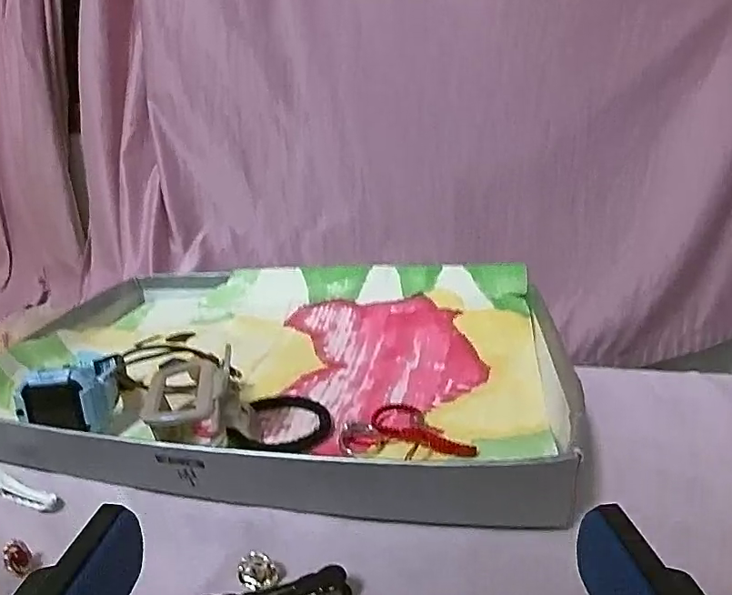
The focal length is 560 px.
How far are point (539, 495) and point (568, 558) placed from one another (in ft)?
0.094

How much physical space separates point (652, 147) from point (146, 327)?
36.42 inches

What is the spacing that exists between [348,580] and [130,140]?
1.062 m

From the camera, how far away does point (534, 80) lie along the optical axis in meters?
0.952

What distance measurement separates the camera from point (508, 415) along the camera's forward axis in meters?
0.287

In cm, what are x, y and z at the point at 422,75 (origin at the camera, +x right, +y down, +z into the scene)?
(10.5, -41.7, 98.7)

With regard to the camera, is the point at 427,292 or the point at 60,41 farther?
the point at 60,41

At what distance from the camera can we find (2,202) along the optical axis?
4.863 ft

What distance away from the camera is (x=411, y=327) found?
1.293ft

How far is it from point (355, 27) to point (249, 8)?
0.213 m

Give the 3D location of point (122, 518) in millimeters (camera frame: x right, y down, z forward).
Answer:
(-47, 42, 94)

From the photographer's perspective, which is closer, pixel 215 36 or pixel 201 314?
pixel 201 314

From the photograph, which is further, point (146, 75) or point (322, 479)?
point (146, 75)

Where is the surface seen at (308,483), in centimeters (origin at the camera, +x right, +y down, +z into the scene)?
(-2.2, 7.3, 21.0)

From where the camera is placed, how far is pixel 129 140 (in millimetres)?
1037

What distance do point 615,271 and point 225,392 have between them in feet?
2.962

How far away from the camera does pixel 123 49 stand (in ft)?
3.459

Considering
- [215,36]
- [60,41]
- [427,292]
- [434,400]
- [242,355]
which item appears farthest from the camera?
[60,41]

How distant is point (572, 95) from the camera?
3.096 ft

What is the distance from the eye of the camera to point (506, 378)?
326 millimetres

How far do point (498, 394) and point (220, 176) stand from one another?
85.7cm

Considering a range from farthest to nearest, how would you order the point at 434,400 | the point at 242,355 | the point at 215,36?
the point at 215,36 → the point at 242,355 → the point at 434,400

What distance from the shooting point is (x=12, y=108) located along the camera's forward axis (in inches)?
49.64
